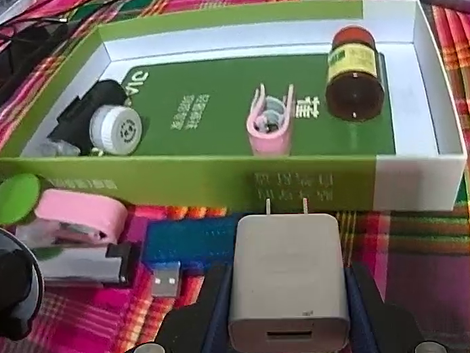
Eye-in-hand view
Relative position in the image: is the box at pixel [420, 174] right or left of the white charger?
Answer: Right
Is the red-capped brown bottle wider than what fits between fingers that open to 2 in? (yes/no)
Answer: No
The gripper's maximum opening is 3 in. Is the white charger too wide to go between the fingers? (yes/no)
Answer: No
